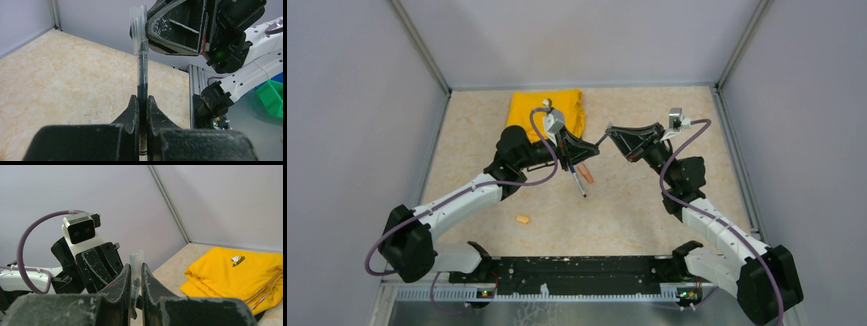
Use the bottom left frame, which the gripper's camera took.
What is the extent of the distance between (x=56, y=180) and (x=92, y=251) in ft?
2.196

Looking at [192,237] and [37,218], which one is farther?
[192,237]

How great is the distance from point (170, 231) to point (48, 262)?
724mm

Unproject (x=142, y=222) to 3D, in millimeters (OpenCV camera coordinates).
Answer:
(8, -149, 879)

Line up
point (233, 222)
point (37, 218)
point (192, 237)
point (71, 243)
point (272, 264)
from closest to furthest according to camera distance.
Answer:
point (71, 243) → point (272, 264) → point (233, 222) → point (37, 218) → point (192, 237)

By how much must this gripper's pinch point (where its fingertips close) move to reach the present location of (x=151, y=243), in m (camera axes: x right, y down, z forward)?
(0.065, -0.038, 0.762)

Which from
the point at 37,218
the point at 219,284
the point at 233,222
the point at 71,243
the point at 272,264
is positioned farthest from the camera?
the point at 37,218

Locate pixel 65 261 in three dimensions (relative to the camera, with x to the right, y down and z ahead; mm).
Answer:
(-159, 30, 299)

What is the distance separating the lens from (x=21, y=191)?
2.154 ft

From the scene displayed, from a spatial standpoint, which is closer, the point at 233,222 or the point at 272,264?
the point at 272,264

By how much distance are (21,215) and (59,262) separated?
0.274 metres

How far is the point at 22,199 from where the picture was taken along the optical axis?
0.661m

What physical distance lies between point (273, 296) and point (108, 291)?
1.623ft

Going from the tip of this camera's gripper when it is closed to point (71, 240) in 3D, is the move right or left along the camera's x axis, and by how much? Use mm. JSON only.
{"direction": "left", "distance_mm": 107}

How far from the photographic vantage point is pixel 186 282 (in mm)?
576

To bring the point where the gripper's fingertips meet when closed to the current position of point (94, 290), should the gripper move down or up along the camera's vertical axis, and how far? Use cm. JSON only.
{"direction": "down", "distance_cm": 4.8}

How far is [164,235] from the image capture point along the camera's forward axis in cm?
94.0

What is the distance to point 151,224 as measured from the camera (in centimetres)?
90.3

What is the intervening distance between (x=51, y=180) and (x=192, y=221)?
780mm

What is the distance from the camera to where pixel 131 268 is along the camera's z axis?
13.0 centimetres

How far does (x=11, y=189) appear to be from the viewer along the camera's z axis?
0.643m

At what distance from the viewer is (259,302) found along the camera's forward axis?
0.382 meters

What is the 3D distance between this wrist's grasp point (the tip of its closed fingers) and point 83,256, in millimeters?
111

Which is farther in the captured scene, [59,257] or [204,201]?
[204,201]

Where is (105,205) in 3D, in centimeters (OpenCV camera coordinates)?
(-20.0, -22.5, 79.2)

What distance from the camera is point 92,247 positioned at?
0.795 ft

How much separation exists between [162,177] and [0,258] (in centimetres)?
92.0
